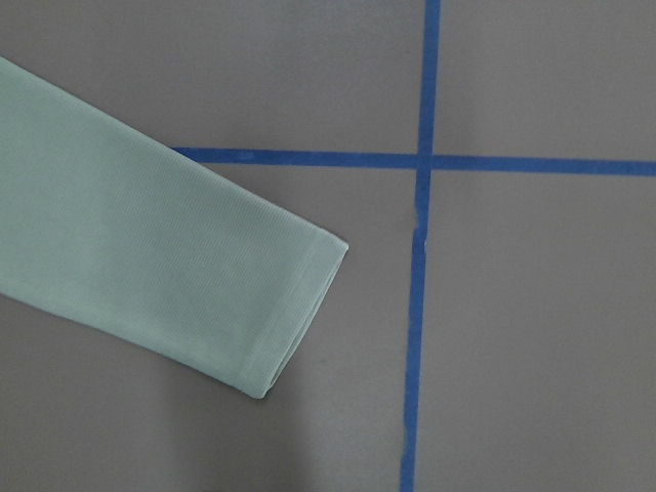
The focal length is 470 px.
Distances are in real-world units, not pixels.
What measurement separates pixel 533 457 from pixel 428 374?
3.76 inches

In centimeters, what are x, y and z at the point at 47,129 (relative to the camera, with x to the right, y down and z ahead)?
(-19.2, -7.8, 32.3)

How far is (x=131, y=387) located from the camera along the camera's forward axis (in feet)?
1.10

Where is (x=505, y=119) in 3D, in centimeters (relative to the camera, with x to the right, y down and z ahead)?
(11.9, -8.4, 32.0)

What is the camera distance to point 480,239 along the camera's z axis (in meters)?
0.33

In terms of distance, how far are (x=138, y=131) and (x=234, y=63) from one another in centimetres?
8.0

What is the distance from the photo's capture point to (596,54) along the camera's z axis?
12.46 inches

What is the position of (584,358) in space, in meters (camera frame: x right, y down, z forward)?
(0.178, 0.079, 0.329)

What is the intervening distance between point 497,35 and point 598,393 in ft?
0.84

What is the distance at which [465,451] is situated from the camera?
334 millimetres

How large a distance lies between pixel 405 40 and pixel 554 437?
29.3 cm

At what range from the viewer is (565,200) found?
1.059 ft

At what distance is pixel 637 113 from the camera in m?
0.32

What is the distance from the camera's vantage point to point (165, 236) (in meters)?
0.33

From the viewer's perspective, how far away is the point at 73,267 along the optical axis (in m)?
0.33

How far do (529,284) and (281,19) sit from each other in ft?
0.81

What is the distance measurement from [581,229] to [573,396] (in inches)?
4.60

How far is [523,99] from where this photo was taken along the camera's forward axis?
12.55 inches
